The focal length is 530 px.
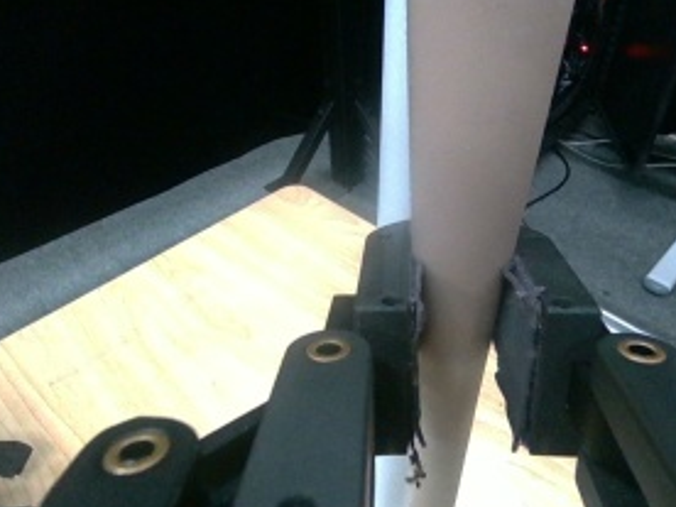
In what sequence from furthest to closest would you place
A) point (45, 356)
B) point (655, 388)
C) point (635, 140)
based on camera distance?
1. point (635, 140)
2. point (45, 356)
3. point (655, 388)

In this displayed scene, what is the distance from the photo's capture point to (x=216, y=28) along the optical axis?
1.475 m

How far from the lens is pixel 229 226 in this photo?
0.623 metres

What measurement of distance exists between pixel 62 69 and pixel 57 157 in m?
0.216

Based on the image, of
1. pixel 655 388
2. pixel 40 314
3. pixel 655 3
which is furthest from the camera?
pixel 655 3

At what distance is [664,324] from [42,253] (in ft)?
5.362

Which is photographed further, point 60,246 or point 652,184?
point 652,184

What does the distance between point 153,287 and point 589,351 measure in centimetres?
52.8

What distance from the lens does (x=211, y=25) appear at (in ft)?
4.810

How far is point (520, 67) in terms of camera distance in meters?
0.061

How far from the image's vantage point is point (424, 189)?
0.077 meters

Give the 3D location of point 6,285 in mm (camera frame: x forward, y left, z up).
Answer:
(1443, 827, -79)

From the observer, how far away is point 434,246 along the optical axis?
0.082 metres

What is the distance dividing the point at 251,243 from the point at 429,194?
532 millimetres

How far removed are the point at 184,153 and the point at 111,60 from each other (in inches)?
13.11

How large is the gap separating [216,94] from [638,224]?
131.6 centimetres

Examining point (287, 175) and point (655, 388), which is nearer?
point (655, 388)

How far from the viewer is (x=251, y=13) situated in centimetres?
152.1

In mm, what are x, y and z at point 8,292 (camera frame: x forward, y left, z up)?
(1424, 810, -97)

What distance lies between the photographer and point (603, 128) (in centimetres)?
195.6

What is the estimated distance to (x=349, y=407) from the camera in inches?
2.39

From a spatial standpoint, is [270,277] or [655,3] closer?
[270,277]

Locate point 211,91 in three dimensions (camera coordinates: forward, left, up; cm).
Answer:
(156.4, 35.4, 46.3)
